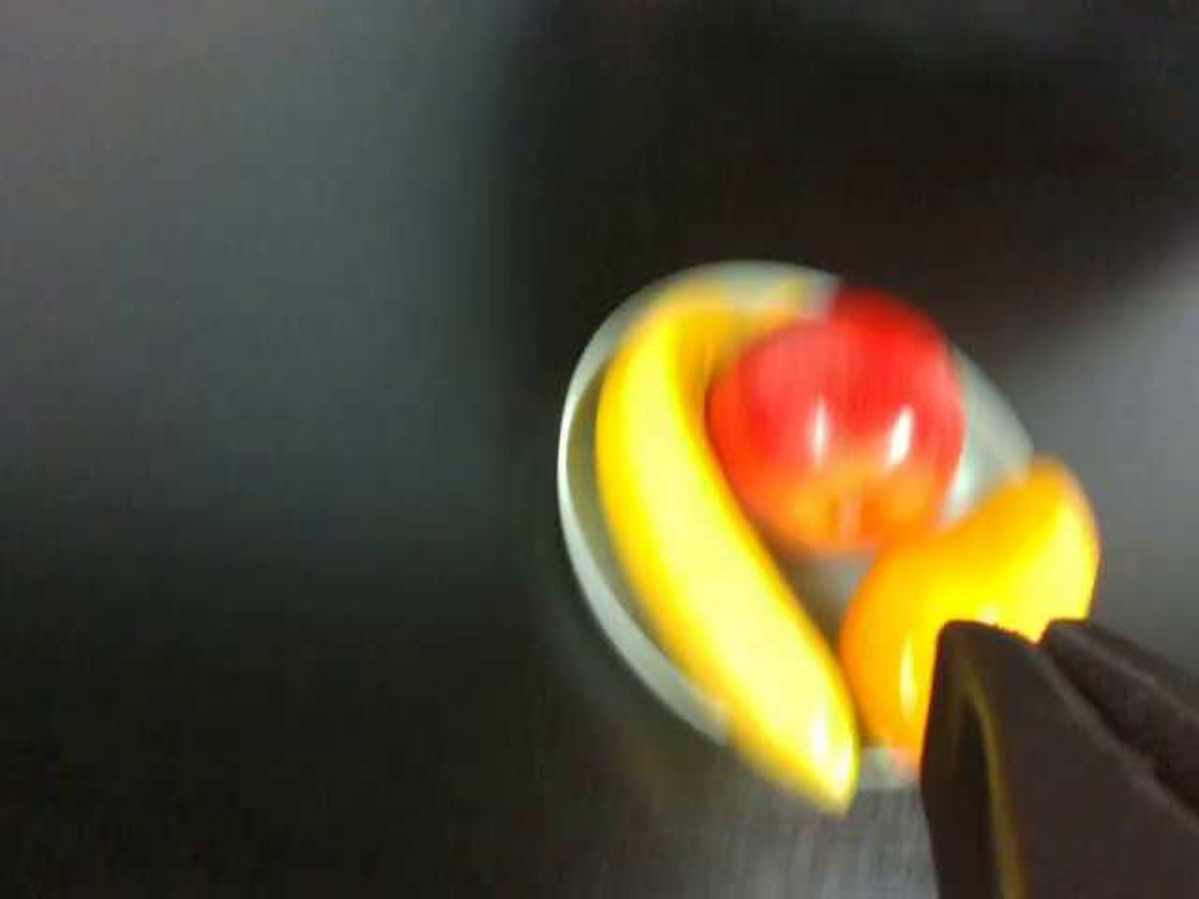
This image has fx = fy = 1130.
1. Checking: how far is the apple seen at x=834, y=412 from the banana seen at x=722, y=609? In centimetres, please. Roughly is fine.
~7 centimetres
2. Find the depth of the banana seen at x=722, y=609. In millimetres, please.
~321 millimetres
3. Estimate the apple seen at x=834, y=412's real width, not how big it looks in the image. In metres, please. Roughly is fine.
~0.08 metres
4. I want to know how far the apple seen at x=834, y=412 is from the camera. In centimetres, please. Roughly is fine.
~33 centimetres
